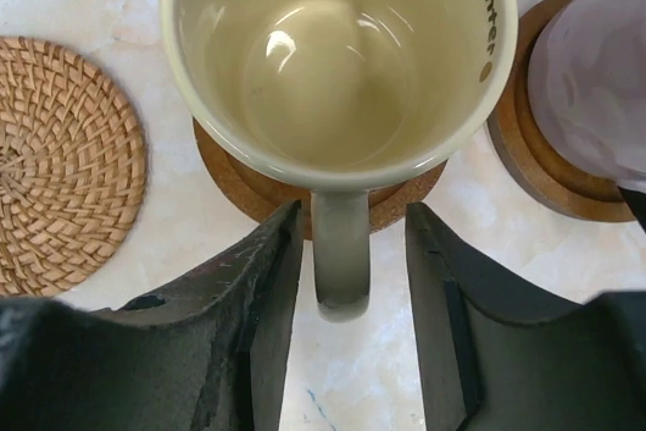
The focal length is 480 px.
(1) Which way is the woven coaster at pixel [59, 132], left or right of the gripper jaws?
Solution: Left.
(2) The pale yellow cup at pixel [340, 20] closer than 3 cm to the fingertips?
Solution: No.
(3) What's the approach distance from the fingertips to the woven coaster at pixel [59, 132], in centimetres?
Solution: Roughly 4.4 cm.
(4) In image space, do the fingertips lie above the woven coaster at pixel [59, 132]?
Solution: No.
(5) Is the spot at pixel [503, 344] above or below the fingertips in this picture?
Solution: Below.
